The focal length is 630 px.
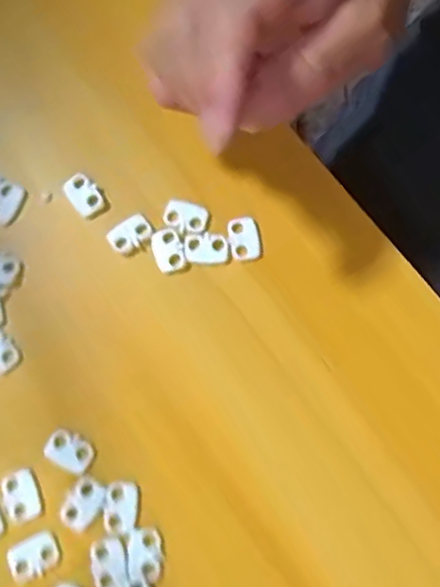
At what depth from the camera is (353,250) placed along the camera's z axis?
0.266 m

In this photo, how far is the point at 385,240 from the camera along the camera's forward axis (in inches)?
10.36

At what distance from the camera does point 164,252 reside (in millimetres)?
267

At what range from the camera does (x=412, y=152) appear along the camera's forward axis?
381 millimetres

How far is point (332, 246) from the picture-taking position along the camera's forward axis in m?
0.267

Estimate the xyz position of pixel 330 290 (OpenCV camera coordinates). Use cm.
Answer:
(4.8, -0.2, 26.7)

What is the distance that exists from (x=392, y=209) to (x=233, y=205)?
16.4 cm

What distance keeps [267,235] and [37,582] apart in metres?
0.163

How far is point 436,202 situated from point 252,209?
17.6 centimetres

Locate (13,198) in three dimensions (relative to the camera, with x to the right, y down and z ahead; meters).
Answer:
(-0.087, -0.041, 0.274)

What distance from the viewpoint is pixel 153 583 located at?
24.0cm

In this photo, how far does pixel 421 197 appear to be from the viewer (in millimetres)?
392

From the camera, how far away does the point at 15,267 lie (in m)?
0.269

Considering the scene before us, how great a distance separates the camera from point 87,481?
0.250m

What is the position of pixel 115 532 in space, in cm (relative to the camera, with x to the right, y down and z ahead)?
(-3.9, 9.1, 24.5)
